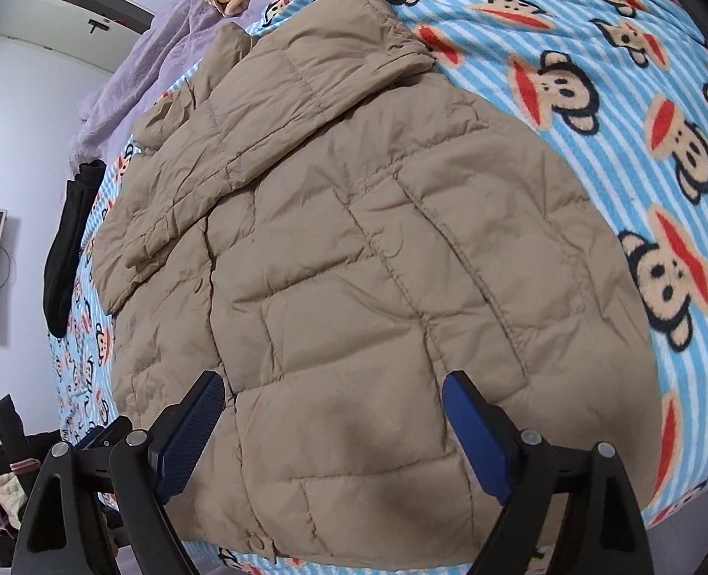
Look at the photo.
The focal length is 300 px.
depth of the coat @ x=364, y=263: 175 millimetres
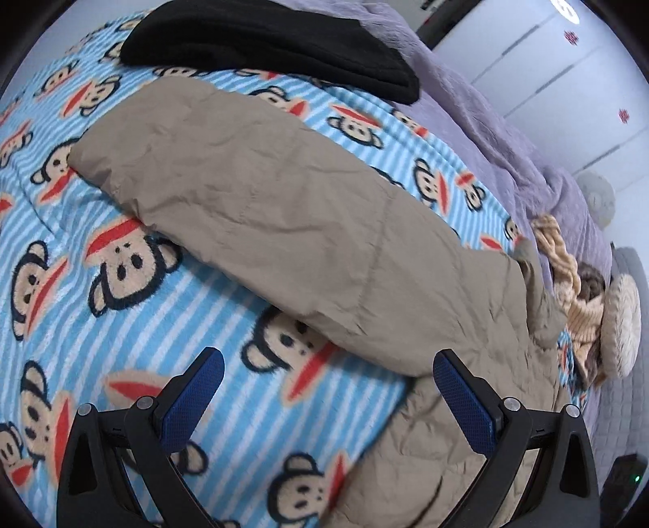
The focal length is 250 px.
depth of the purple cover @ x=506, y=142: 465 millimetres
